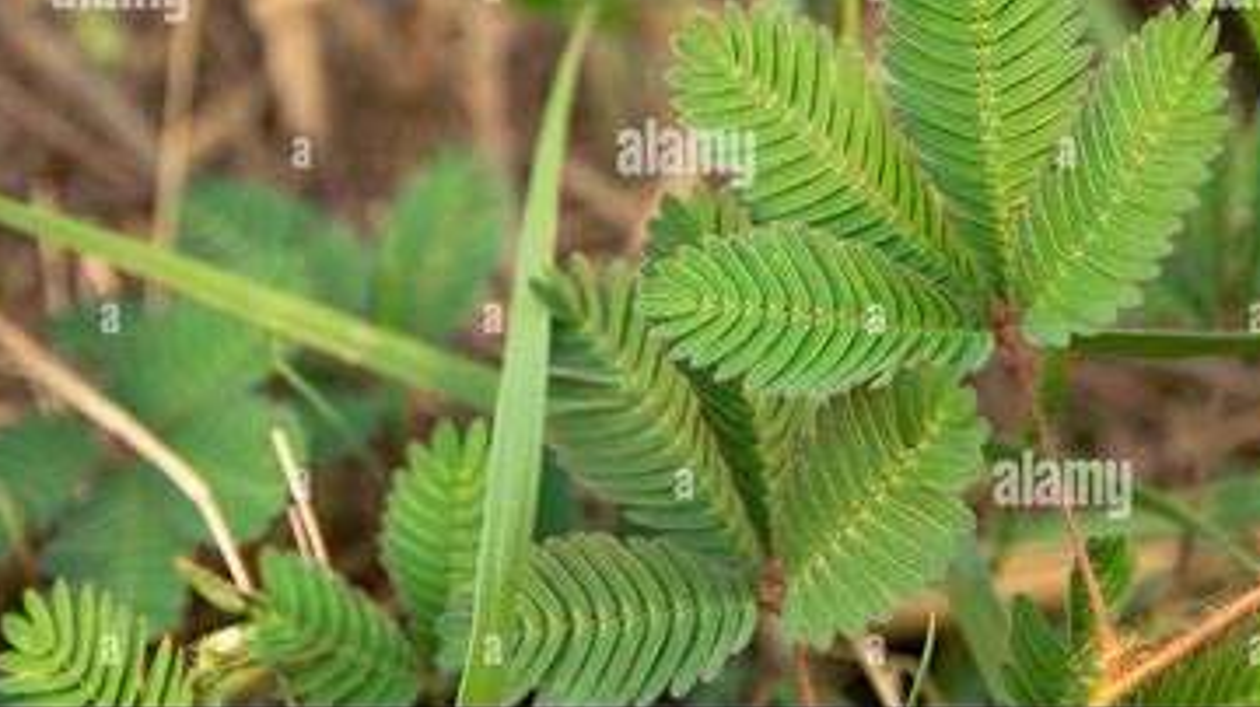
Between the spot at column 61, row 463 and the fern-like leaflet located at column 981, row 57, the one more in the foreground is the fern-like leaflet located at column 981, row 57.
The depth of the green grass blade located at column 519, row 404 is 35 centimetres.
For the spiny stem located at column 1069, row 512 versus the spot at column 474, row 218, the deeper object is the spot at column 474, row 218.
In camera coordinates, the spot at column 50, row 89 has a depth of 48 centimetres.
